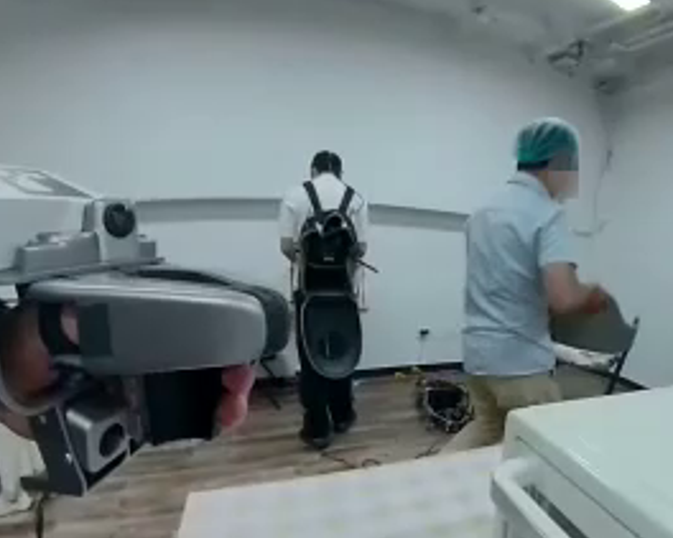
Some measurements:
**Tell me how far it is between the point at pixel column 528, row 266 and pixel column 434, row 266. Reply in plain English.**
Best guess: 7.5 feet.

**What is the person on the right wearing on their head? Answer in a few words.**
A green hair cover

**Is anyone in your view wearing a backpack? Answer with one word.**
Yes

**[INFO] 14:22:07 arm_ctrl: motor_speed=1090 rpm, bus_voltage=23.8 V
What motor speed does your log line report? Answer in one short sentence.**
The log line reports a motor speed of 1090 rpm.

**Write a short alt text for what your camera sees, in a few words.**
Two people standing in a white-walled room

